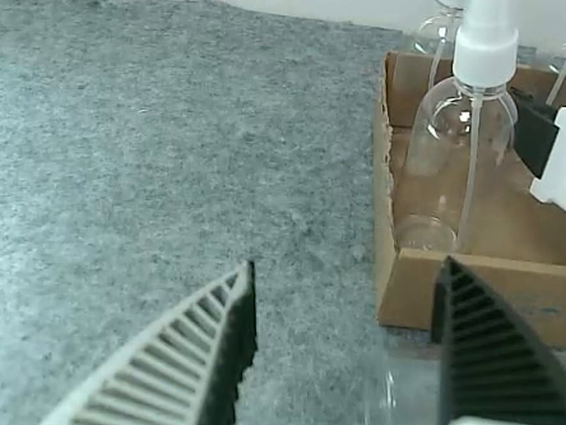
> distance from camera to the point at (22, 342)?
25.8 cm.
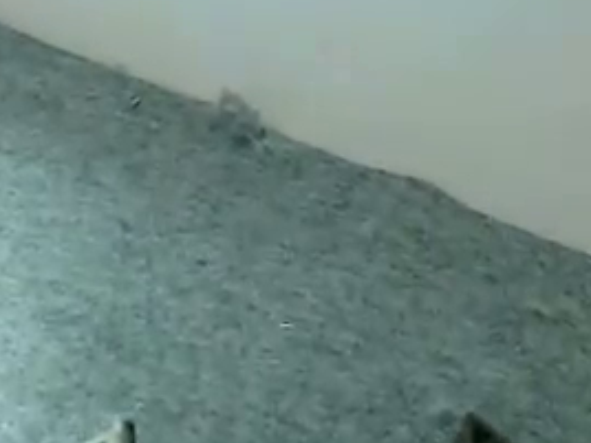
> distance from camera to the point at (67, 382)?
33.8 cm.
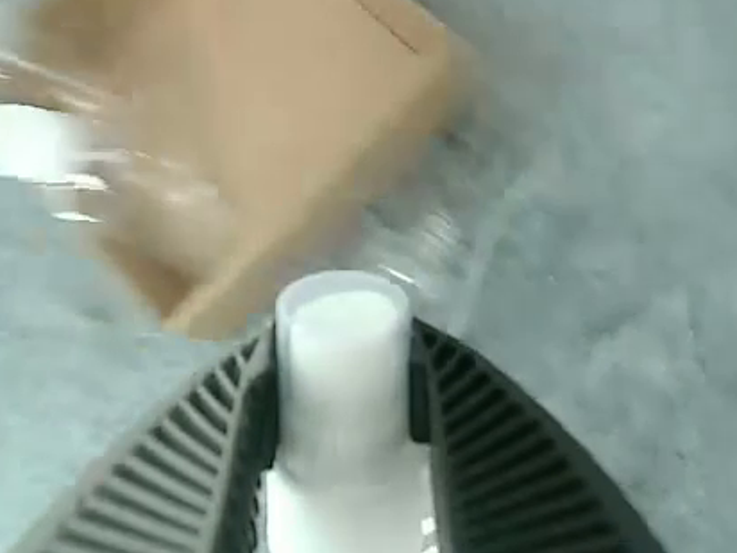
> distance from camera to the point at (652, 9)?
35.3 cm.
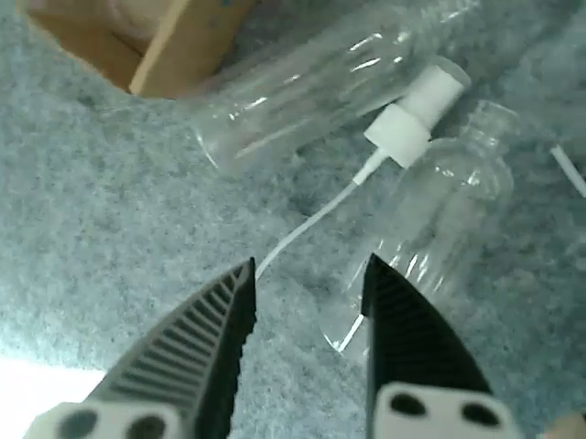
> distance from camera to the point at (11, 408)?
29.7 cm.
